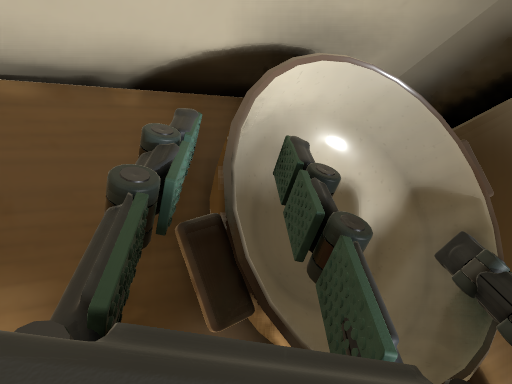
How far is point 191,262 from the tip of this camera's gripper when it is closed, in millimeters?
53

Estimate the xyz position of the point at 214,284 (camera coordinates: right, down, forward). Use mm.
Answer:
(-18, 40, 151)

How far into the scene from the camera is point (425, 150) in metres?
0.28

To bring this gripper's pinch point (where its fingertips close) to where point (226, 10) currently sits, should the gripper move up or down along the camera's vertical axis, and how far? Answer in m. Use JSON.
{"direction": "up", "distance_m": 0.096}

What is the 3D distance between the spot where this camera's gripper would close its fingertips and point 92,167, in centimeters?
10.2

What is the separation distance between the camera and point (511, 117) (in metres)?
0.37

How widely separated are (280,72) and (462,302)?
195 mm

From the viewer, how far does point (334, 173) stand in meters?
0.15

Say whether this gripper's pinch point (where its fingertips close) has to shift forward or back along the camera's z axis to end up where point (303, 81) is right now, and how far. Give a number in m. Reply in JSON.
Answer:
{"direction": "forward", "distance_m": 0.065}

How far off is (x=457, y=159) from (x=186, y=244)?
0.22 meters

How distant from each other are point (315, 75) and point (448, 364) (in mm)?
194

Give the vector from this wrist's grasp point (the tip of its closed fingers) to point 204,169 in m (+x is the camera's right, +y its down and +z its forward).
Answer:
(-0.028, -0.001, 0.077)

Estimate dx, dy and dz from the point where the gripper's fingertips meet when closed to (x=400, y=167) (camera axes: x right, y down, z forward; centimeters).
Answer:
(13.0, -0.6, 12.5)

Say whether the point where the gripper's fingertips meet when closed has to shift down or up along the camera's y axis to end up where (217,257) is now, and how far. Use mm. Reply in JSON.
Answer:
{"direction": "down", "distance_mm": 44}

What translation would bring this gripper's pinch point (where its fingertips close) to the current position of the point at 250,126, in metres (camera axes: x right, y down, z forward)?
(0.004, -0.029, 0.061)

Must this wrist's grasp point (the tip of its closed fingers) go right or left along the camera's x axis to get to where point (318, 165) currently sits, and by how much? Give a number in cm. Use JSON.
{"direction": "right", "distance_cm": 3.6}

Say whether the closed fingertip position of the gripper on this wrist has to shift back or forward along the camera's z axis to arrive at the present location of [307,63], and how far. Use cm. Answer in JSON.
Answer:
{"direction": "forward", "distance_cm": 4.8}

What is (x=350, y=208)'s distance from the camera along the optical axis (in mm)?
287

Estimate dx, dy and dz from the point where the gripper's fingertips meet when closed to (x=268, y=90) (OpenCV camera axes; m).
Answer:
(0.016, -0.046, 0.038)

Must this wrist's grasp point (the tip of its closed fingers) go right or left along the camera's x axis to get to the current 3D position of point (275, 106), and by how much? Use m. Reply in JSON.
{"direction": "right", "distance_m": 0.022}
